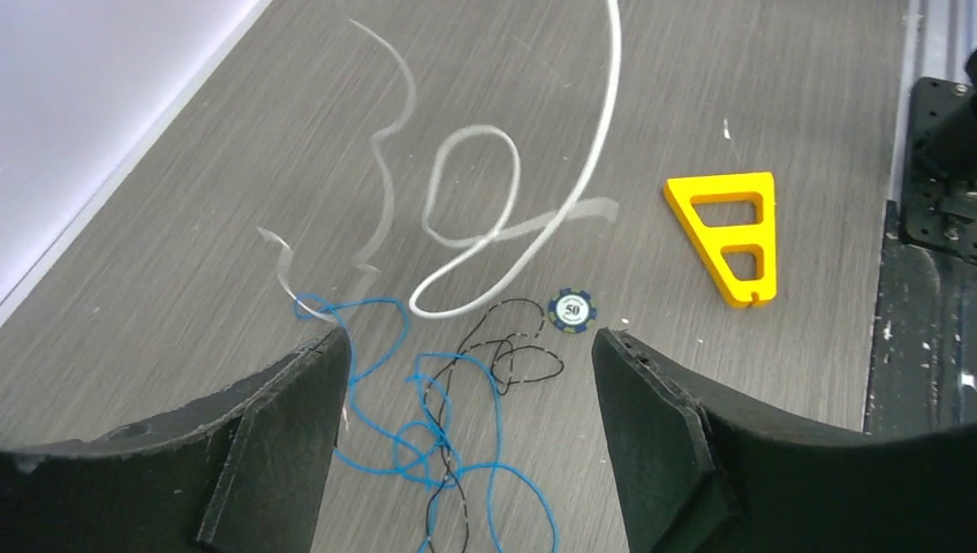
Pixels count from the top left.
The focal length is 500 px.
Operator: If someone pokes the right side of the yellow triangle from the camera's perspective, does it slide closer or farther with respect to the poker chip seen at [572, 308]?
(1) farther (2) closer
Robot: 2
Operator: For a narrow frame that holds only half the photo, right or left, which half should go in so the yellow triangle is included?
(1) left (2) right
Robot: 2
